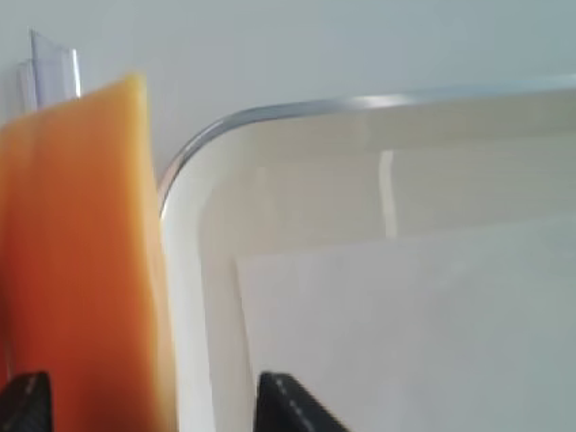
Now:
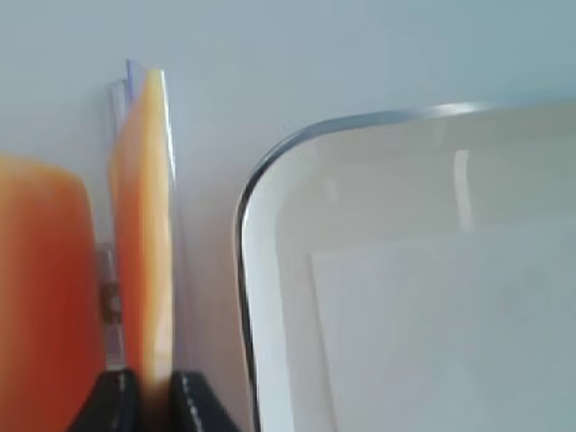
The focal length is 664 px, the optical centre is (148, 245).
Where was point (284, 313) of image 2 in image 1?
[205, 320]
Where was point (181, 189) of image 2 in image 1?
hidden
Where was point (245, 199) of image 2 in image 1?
[165, 193]
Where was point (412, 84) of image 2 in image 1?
[338, 75]
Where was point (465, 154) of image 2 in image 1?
[391, 153]
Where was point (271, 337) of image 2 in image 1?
[190, 346]
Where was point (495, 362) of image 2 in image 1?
[424, 371]
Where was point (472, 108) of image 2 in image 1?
[400, 100]
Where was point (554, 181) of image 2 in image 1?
[483, 180]
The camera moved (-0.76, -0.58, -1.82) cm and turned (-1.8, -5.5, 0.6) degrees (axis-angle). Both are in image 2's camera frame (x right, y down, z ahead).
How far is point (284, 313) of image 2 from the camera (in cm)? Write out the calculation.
Match in image 1: (205, 320)
Lens distortion: small
Without the rotation = (205, 320) rotated by (1.8, 5.5, -0.6) degrees = (270, 299)
Shift in x = 270 − 284 = -14 px
Pixels from centre = 270 − 148 = 122 px
Depth = (focal length × move right − pixels from centre × move ahead) / shift = (664 × (-0.76) − 122 × (-1.82)) / (-14) = (-504.64 − (-222.04)) / (-14) = -282.6 / (-14) = 20.2 cm
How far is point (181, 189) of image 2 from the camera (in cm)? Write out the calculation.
Match in image 1: hidden, so can't triangulate
Depth by eye ≈ 20.2 cm
